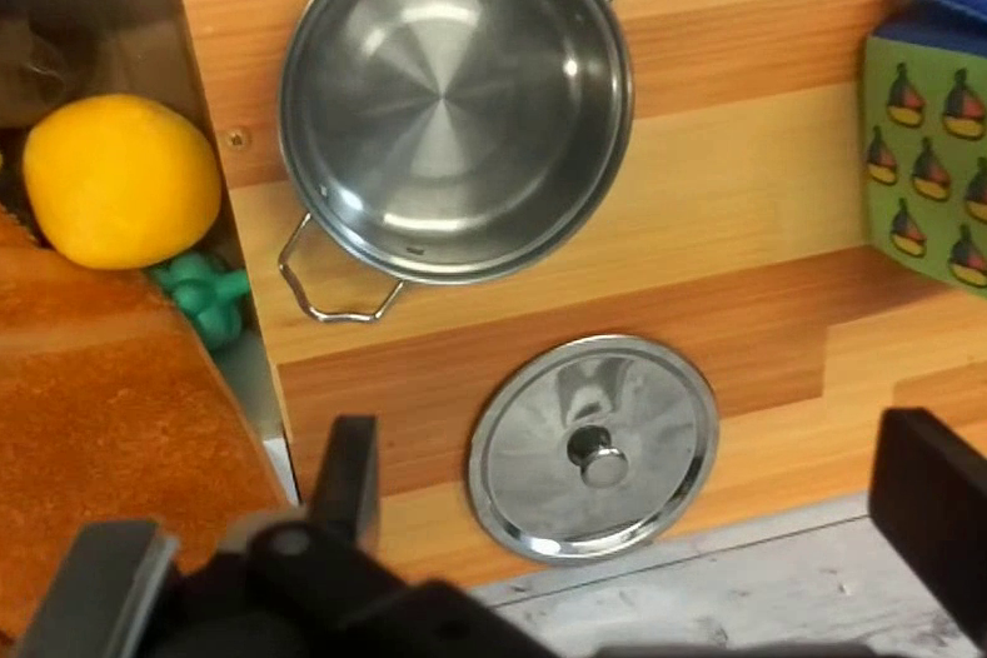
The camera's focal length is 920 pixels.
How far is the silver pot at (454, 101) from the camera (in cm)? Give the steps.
Physical size ≈ 10.0 cm
Edge pixels: (279, 108), (632, 113)
Size in pixels = √((632 − 279)² + (113 − 108)²) = 353 px
Distance = focal length × physical size / size in pixels = 920 × 10.0 / 353 = 26.1 cm
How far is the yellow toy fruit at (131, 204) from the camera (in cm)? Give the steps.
Physical size ≈ 5.9 cm
Edge pixels: (95, 96), (152, 266)
Size in pixels = √((152 − 95)² + (266 − 96)²) = 179 px
Distance = focal length × physical size / size in pixels = 920 × 5.9 / 179 = 30.3 cm
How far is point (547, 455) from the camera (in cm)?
34.3
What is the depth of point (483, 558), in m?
0.360
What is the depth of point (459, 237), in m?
0.277
